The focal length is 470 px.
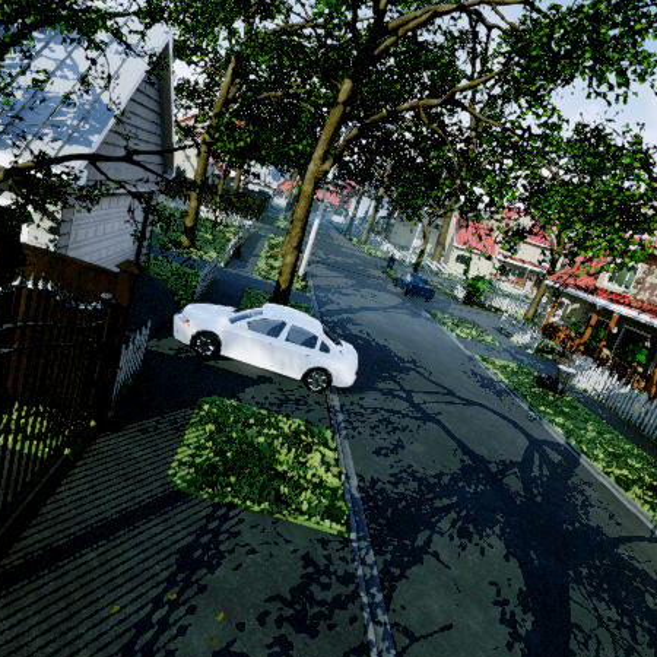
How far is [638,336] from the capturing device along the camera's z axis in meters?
23.3

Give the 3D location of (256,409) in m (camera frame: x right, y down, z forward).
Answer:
(-1.47, 1.60, 9.37)

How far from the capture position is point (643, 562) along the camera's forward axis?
29.1ft

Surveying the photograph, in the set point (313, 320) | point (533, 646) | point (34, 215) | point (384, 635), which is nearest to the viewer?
point (384, 635)

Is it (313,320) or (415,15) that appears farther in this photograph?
(415,15)

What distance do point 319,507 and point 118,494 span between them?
112 inches

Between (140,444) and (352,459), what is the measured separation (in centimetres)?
390

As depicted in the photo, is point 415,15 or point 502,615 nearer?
point 502,615

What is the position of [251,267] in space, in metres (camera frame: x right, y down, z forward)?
(-3.83, -3.01, 22.68)

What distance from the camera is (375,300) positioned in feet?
83.1

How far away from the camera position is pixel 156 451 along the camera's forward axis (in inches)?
278

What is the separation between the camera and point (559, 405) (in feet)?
54.1

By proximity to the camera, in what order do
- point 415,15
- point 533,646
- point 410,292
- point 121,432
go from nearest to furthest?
point 533,646 → point 121,432 → point 415,15 → point 410,292

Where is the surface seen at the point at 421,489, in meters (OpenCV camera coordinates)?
(1.65, 2.91, 8.75)

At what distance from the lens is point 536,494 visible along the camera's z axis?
10.0 m

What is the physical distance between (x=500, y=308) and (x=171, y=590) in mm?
33707

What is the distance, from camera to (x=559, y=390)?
58.0ft

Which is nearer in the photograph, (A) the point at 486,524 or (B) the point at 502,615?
(B) the point at 502,615

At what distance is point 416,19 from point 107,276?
12.1 m

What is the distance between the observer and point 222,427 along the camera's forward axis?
8352 mm

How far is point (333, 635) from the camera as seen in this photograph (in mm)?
5313

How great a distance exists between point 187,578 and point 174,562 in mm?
252

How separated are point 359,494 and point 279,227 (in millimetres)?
42791
